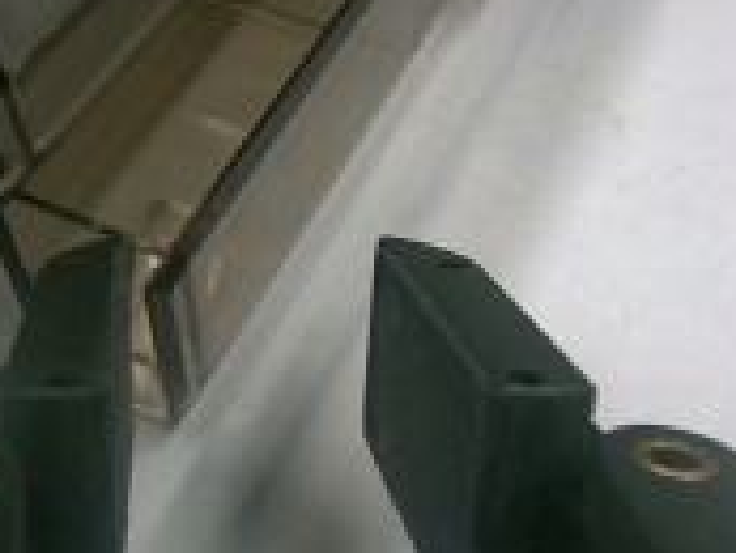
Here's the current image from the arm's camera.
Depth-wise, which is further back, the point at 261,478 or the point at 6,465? the point at 261,478
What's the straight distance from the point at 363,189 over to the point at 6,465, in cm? 9 centimetres
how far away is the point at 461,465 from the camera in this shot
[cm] 8 centimetres
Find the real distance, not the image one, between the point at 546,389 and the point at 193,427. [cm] 6 centimetres
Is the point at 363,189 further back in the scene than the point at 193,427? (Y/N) Y
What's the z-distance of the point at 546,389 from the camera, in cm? 8 centimetres
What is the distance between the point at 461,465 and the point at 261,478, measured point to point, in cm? 5 centimetres
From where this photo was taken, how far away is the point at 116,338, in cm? 8 centimetres
